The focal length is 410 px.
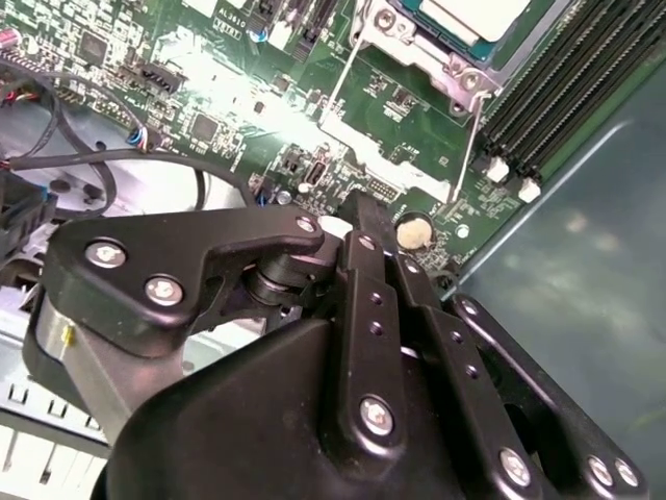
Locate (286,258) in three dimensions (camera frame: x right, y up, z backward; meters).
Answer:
(-0.012, -0.003, -0.109)

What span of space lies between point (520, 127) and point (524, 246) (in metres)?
0.060

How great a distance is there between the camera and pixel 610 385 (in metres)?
0.270

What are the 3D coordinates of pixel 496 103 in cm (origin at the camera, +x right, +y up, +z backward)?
(7.8, 6.8, -19.2)

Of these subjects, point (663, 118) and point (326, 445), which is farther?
point (663, 118)

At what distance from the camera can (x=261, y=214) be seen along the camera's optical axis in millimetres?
109

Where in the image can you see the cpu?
(472, 11)

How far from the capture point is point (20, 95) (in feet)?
0.646

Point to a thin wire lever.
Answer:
[471,135]

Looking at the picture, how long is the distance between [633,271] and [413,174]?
0.124 metres

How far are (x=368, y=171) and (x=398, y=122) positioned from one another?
29mm

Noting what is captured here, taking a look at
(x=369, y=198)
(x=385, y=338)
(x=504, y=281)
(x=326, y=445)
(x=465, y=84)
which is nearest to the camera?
(x=326, y=445)

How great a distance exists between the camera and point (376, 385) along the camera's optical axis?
6.8 cm

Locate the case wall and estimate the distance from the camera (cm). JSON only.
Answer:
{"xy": [582, 259], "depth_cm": 21.2}

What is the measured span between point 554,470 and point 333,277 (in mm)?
66

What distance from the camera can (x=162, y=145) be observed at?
21.2cm

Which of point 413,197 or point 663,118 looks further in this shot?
point 413,197

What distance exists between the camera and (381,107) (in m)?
0.197

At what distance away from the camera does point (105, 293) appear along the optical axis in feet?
0.214

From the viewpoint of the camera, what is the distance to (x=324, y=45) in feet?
0.600
